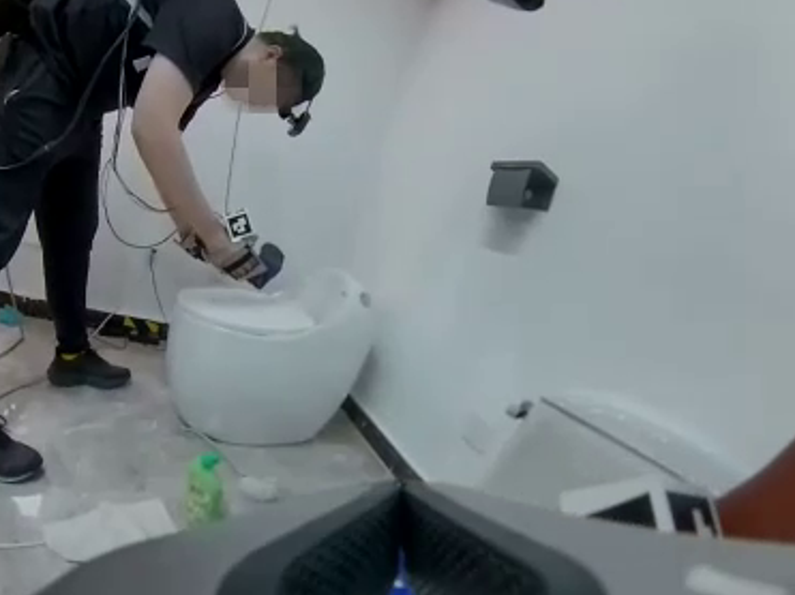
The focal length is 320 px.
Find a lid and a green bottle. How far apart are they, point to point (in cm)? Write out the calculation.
Lid: at (260, 313), depth ≈ 94.7 cm
Green bottle: at (202, 480), depth ≈ 60.0 cm
Gap in the image plane ≈ 36.9 cm
Depth gap = 94.7 - 60.0 = 34.7 cm
Distance = √(gap in the image plane² + depth gap²) = √(36.9² + 34.7²) = 50.7 cm
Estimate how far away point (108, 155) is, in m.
1.095
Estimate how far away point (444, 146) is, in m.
1.241
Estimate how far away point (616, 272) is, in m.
0.687
